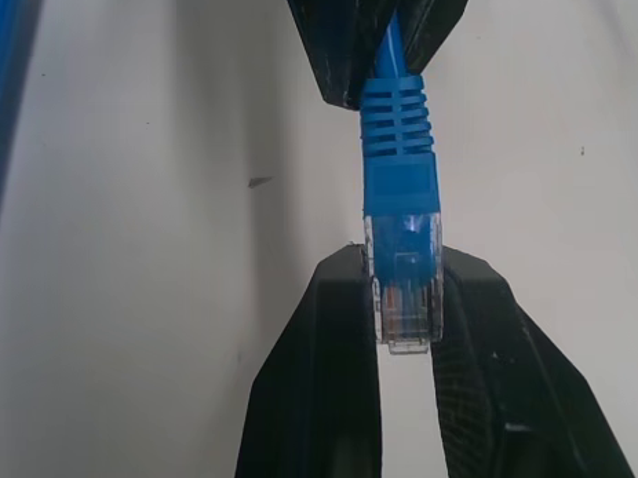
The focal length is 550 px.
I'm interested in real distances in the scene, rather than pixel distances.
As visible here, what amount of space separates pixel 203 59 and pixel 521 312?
131 millimetres

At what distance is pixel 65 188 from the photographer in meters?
0.151

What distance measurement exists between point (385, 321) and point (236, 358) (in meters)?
0.070

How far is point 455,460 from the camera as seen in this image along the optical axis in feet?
0.253

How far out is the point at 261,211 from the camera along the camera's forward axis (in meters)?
0.156

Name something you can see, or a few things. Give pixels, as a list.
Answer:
- blue cable (398, 149)

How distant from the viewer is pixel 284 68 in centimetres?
17.0

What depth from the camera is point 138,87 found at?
163mm

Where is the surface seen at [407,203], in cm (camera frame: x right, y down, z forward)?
(1.3, -0.5, 8.1)

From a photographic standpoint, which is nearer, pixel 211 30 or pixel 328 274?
pixel 328 274

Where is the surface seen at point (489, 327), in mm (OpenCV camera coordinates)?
(22, 12, 71)

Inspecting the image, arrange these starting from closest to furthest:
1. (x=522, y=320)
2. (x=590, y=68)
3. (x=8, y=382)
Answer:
(x=522, y=320) → (x=8, y=382) → (x=590, y=68)

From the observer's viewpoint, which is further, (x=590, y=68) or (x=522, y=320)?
(x=590, y=68)

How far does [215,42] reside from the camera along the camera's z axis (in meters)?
0.171

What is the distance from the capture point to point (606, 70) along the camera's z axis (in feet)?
0.612

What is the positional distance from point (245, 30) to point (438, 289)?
126 mm

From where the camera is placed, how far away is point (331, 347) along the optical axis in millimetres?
71

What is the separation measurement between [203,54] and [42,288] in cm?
8.2
